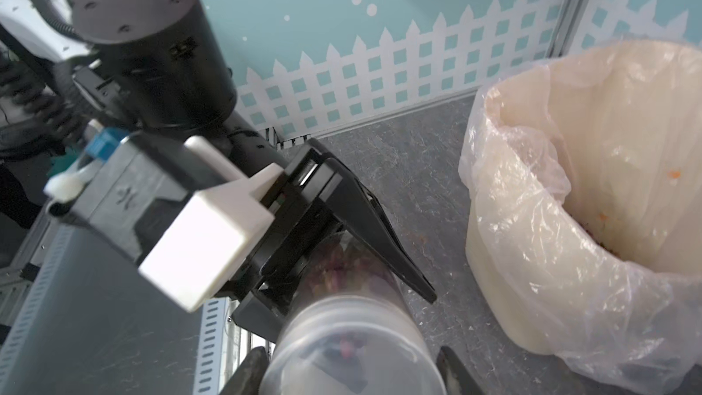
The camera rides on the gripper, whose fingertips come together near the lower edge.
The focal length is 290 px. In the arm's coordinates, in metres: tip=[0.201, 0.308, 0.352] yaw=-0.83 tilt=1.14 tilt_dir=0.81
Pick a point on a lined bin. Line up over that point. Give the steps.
Lined bin: pixel (624, 176)
Spot straight below the gripper: (356, 371)
Gap right in the picture ≈ 0.292 m
Gap up in the picture ≈ 0.221 m
Picture right, in the arm's axes = (cos(yaw), sin(yaw)) = (cos(-0.83), sin(-0.83)) = (0.675, -0.738)
Picture up, in the arm's axes = (-sin(yaw), cos(yaw)) = (0.738, 0.675)
Move = gap right · picture right + gap up · picture up = 0.292 · (0.675, -0.738) + 0.221 · (0.738, 0.675) = (0.360, -0.066) m
Goal = tip + move = (0.201, 0.308) + (0.360, -0.066) = (0.561, 0.242) m
Distance to move = √(0.360² + (-0.066)²) = 0.366 m
Already lined up (within 0.02 m)? 0.366 ≥ 0.02, so no
